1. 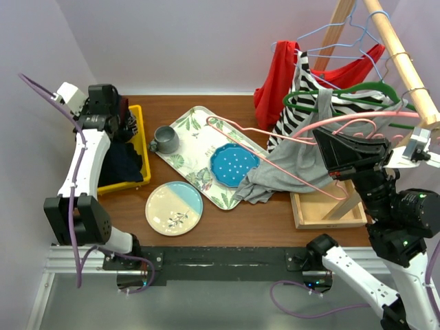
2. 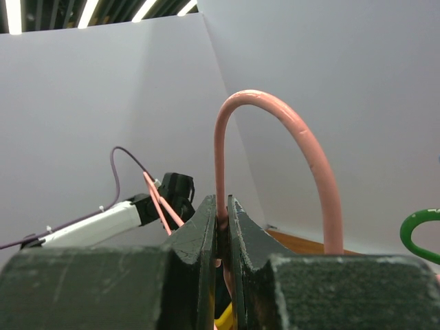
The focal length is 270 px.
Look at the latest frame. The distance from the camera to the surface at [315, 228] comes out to 101.7 centimeters.
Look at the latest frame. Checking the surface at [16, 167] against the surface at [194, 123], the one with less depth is the surface at [16, 167].
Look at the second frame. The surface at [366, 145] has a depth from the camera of 74.5 centimeters.
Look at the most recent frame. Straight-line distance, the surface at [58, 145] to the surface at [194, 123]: 45.0 centimeters.
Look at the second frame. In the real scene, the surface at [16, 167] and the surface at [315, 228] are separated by 96.8 centimeters, point to point.
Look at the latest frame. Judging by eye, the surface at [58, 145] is 75.3 centimeters from the camera.
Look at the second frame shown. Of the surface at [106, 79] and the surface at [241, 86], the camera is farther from the surface at [241, 86].
